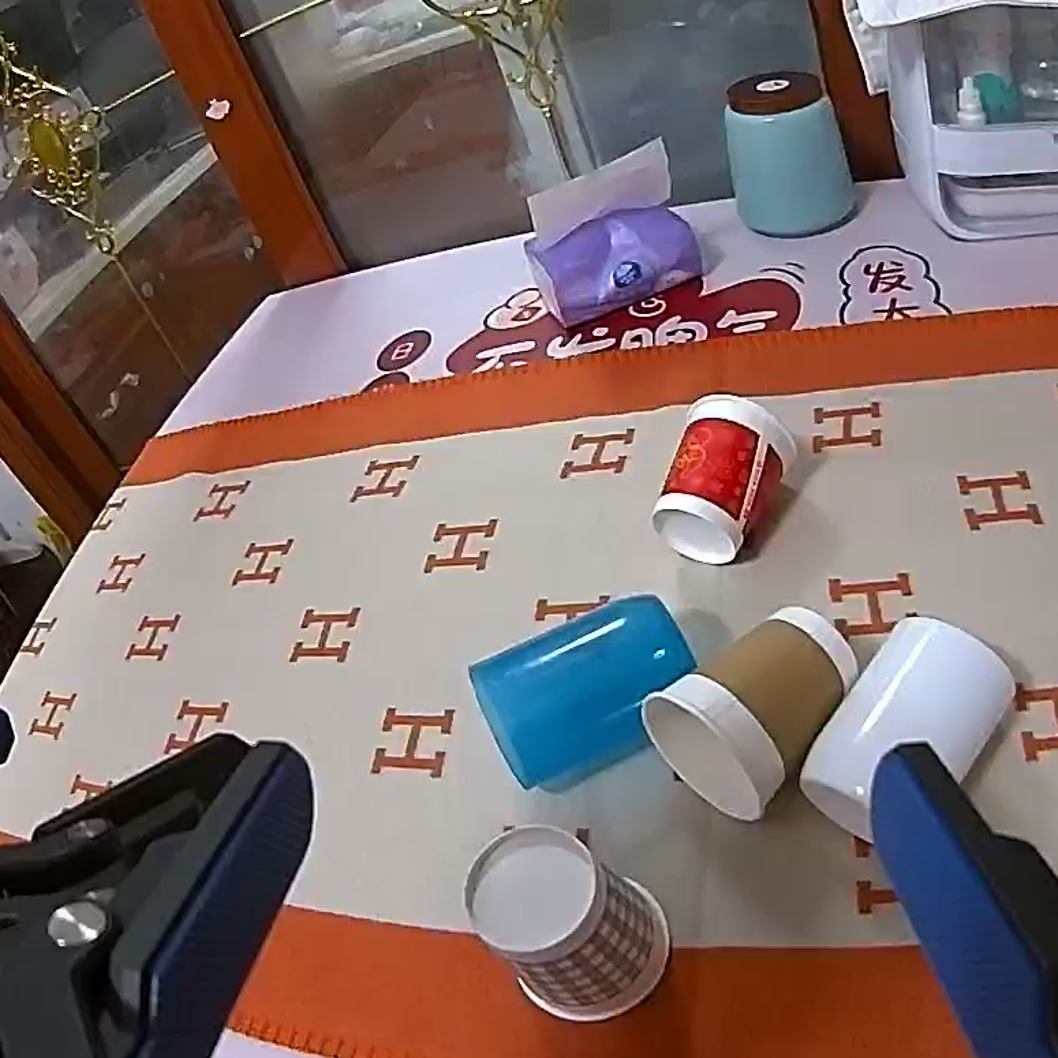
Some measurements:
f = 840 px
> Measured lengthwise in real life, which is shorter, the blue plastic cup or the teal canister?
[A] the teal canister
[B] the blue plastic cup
[B] the blue plastic cup
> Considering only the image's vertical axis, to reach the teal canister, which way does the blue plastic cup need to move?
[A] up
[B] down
[A] up
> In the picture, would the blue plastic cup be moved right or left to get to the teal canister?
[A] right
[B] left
[A] right
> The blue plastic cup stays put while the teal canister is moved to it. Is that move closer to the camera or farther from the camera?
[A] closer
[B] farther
[A] closer
